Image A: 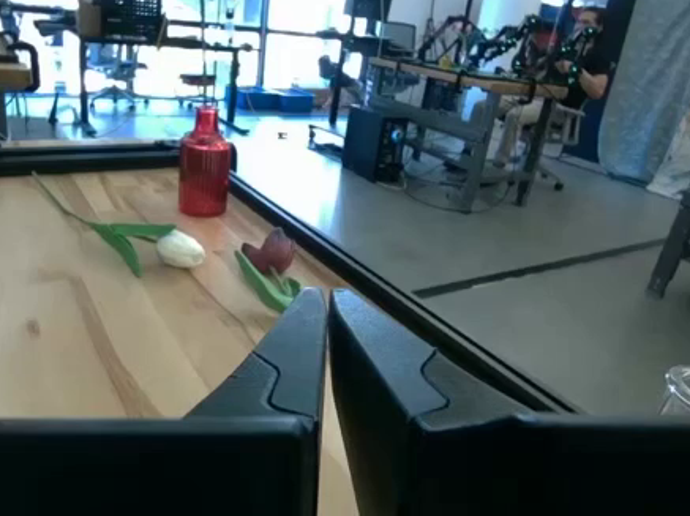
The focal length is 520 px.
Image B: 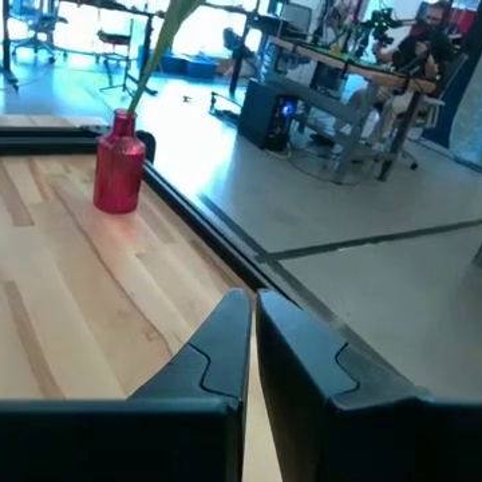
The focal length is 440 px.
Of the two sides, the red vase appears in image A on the left.
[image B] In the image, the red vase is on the left.
